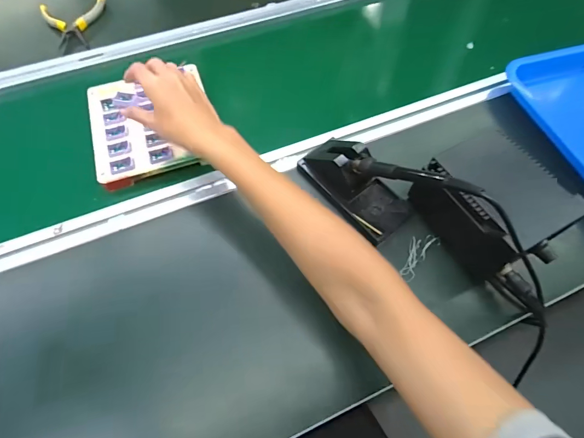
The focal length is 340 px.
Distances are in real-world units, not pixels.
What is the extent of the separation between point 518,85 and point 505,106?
0.129 feet

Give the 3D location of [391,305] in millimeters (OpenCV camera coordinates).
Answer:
(78, 67, 271)

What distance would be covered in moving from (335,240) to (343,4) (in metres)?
0.609

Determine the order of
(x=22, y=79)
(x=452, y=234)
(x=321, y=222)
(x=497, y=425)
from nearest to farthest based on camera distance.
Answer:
(x=497, y=425) → (x=321, y=222) → (x=452, y=234) → (x=22, y=79)

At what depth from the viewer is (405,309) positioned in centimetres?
26.8

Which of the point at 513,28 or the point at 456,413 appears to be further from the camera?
the point at 513,28

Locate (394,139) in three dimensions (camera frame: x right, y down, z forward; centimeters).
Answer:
(20.3, -15.8, 67.4)

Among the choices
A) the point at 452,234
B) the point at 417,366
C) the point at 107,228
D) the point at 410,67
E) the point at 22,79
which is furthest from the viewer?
the point at 410,67

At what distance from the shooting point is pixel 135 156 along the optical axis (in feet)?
1.594

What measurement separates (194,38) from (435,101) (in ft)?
1.476

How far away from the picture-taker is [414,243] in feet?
1.427

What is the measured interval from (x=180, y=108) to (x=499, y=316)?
0.460 m

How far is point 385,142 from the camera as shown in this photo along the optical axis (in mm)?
687

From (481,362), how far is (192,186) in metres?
0.398

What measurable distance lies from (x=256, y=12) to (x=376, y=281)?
24.02 inches

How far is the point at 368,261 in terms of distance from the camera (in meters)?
0.297

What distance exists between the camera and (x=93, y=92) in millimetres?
549

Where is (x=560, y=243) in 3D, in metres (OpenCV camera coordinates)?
(0.376, 0.033, 0.487)

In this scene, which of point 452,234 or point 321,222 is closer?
point 321,222

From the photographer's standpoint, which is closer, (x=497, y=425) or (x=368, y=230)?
(x=497, y=425)

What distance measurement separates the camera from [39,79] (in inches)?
23.89

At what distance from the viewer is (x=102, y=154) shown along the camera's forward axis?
0.483 metres

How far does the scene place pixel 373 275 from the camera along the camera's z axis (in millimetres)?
289
